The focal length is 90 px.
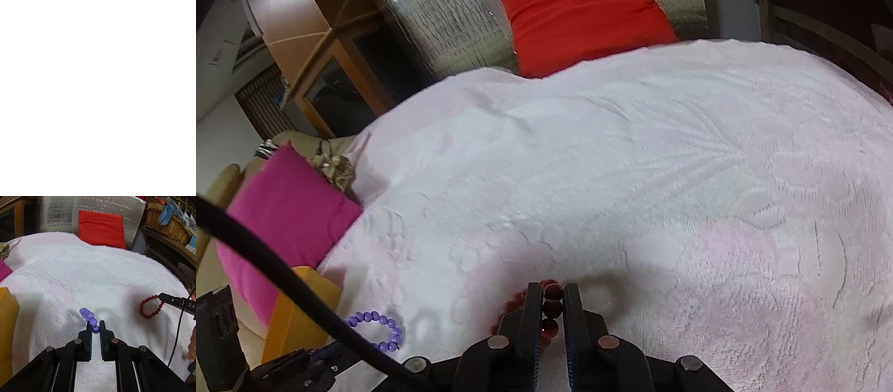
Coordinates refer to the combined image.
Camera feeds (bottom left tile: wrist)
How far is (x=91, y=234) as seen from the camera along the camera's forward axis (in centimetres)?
58.6

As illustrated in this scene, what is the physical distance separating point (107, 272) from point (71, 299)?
0.519ft

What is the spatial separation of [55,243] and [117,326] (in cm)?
42.9

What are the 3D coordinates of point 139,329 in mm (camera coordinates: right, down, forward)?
(91, 75, 175)

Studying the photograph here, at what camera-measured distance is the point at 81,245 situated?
382mm

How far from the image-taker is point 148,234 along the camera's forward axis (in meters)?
0.710

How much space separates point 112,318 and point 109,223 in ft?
2.588

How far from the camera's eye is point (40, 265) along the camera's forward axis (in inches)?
11.32

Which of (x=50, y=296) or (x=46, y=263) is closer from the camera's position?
(x=50, y=296)

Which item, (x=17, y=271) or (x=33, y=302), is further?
(x=17, y=271)

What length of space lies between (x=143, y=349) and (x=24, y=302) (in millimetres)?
234

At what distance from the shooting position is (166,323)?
193 mm

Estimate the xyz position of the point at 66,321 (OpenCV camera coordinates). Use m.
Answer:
(-0.059, 0.052, 0.161)

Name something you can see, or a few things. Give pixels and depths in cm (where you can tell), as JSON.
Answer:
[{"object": "wicker basket", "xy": [168, 224]}, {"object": "red bracelet", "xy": [150, 307]}, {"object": "purple bead bracelet", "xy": [89, 316]}, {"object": "white bedspread", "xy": [94, 274], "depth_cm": 27.4}, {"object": "red cushion", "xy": [101, 229], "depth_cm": 60.1}]

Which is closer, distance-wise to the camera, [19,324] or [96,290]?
[19,324]

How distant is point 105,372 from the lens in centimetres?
10.8

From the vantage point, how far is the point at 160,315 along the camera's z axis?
209mm

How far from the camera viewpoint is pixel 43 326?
14.0 cm
